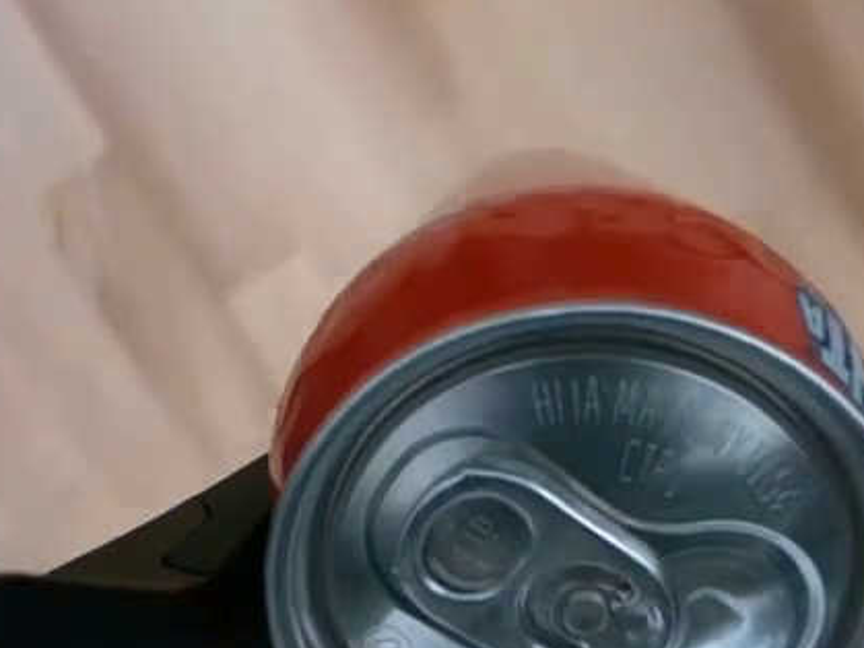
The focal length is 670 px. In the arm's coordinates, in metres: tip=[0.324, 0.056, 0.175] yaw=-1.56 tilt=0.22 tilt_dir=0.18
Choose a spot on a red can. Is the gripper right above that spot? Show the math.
Red can: at (584, 391)
Going straight down, the gripper lands at: (557, 435)
Offset right in the picture ≈ 0.000 m
Offset up in the picture ≈ 0.017 m
Picture right, in the arm's axes = (cos(yaw), sin(yaw)) = (cos(-1.56), sin(-1.56)) = (0.011, -1.000)
Picture up, in the arm's axes = (-sin(yaw), cos(yaw)) = (1.000, 0.011)
Move = offset right × picture right + offset up × picture up = 0.000 × (0.011, -1.000) + 0.017 × (1.000, 0.011) = (0.017, 0.000) m
Goal = tip + move = (0.324, 0.056) + (0.017, 0.000) = (0.341, 0.056) m
Length of the move = √(0.017² + 0.000²) = 0.017 m
Lined up (within 0.02 m)? 0.017 < 0.02, so yes
